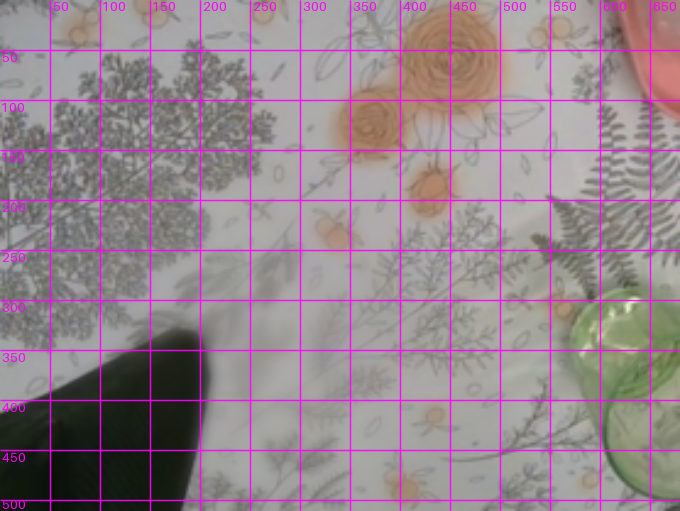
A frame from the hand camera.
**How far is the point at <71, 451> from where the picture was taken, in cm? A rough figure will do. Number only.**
10

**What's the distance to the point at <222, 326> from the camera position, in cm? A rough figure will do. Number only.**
36

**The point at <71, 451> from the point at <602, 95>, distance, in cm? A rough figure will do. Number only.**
29

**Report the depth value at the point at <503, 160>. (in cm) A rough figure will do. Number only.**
34

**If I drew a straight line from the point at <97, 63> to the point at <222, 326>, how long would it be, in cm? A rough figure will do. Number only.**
12

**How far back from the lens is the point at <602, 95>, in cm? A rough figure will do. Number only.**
33

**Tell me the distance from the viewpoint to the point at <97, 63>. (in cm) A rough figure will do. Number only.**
33

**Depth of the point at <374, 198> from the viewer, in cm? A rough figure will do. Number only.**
34

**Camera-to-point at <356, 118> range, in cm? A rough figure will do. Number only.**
33

